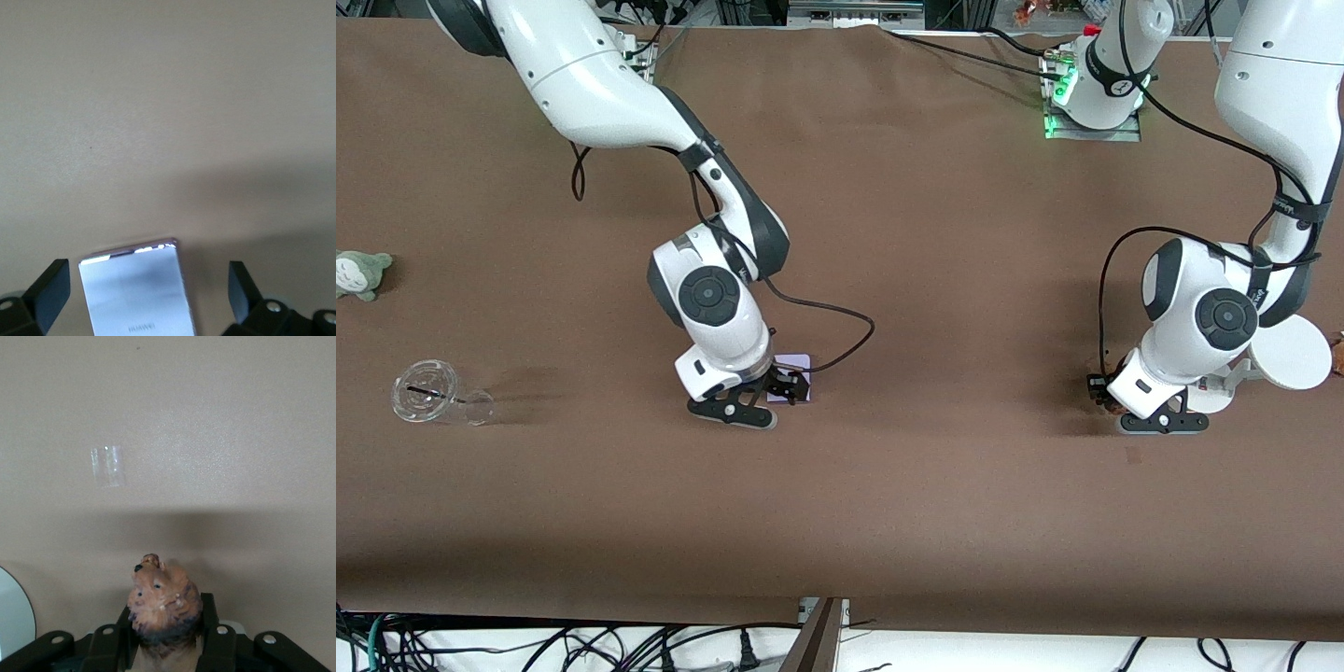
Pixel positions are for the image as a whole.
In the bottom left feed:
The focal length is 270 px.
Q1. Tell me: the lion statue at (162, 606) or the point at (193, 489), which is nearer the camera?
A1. the lion statue at (162, 606)

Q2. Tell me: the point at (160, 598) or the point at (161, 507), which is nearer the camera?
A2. the point at (160, 598)

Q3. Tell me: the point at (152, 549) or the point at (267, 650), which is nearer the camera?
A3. the point at (267, 650)

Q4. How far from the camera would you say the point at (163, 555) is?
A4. 202 mm

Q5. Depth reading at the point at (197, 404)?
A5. 192 mm

